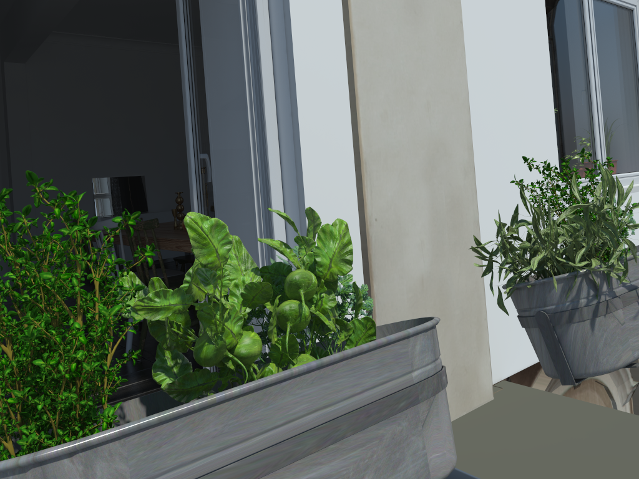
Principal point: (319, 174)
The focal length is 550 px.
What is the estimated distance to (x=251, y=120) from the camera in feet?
6.42

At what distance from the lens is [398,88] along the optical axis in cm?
202

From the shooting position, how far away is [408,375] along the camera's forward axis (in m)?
0.55

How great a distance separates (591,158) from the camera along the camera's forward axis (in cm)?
342

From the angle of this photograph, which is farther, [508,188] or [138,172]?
[138,172]

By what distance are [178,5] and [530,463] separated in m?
2.17

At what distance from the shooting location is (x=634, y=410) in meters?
3.23

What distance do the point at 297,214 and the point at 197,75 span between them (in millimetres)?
13382

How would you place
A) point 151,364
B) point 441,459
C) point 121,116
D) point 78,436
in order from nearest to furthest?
point 78,436
point 441,459
point 151,364
point 121,116

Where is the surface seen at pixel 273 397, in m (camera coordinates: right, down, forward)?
(-0.04, 0.19, 0.46)

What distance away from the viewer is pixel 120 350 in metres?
3.43

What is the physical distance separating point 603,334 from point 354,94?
1.22m

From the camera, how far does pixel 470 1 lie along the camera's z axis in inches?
97.9

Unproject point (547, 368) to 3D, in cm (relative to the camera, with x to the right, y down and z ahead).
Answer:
(36, 31, 87)

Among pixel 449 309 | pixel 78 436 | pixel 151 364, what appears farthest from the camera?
pixel 151 364

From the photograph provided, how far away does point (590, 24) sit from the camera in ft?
11.5

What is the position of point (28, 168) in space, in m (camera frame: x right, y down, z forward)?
(-3.46, -0.06, 6.54)

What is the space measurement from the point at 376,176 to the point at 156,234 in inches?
71.9

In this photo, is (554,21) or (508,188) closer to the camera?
(508,188)

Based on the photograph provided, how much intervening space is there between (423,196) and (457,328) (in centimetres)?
55

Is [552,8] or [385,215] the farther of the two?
[552,8]

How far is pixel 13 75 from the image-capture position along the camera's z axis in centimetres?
650

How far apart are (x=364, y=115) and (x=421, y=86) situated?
332mm
